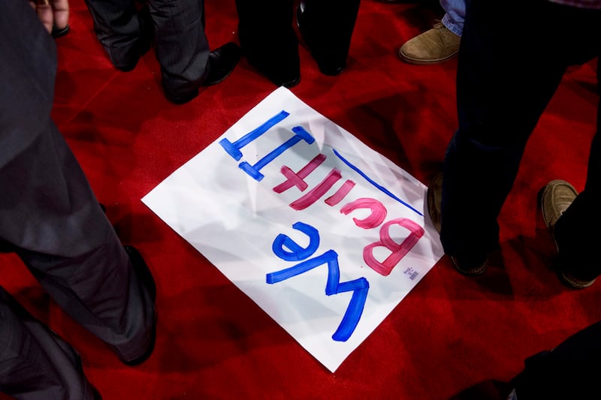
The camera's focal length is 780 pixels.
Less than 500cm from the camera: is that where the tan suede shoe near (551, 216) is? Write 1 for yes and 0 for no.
1
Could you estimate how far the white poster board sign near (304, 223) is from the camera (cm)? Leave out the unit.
196
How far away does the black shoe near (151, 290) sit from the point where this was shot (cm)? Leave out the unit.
186
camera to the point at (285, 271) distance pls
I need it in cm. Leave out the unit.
190
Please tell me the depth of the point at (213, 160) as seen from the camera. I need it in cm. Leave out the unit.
207
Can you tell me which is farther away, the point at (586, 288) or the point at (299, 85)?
point at (299, 85)
